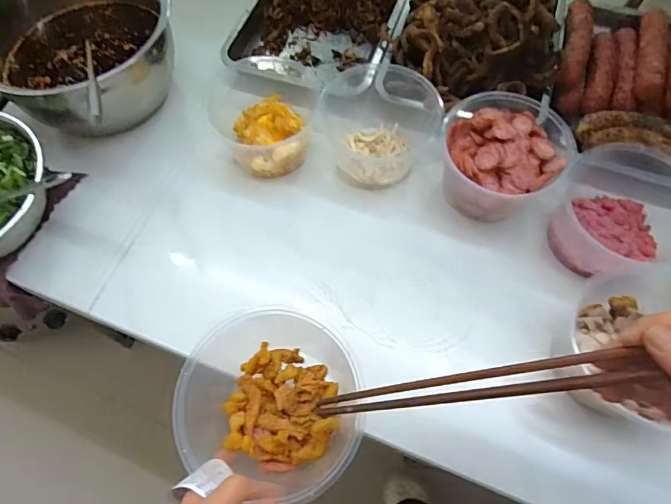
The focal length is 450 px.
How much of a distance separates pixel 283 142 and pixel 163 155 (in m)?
0.20

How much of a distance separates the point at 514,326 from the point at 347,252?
0.788 feet

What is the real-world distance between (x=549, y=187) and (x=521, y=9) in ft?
0.94

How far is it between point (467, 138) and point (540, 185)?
11.5 centimetres

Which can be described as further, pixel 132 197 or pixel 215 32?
pixel 215 32

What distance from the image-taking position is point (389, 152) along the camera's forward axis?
68.8 cm

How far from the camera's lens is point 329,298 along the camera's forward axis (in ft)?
2.06

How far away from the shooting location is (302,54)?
0.80 m

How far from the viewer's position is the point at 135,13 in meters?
0.75

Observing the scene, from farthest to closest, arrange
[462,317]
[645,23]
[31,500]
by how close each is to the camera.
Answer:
[31,500]
[645,23]
[462,317]

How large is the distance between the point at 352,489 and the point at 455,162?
3.023 feet

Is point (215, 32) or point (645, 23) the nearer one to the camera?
point (645, 23)

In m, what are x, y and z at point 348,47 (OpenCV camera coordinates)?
(0.021, -0.375, 0.808)

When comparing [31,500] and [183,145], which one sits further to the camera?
[31,500]

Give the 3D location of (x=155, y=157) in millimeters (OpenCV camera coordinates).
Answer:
(-288, -152, 697)

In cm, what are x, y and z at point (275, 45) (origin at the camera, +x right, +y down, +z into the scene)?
(-11.2, -38.1, 81.0)

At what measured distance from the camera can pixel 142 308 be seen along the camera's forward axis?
0.62 m

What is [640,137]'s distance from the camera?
0.66 meters

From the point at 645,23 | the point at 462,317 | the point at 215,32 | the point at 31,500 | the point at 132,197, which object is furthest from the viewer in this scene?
the point at 31,500

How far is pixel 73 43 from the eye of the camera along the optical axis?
0.72 metres

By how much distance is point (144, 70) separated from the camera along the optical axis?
0.67m

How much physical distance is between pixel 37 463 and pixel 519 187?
58.01 inches

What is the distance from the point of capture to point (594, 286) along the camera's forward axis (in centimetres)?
57.4
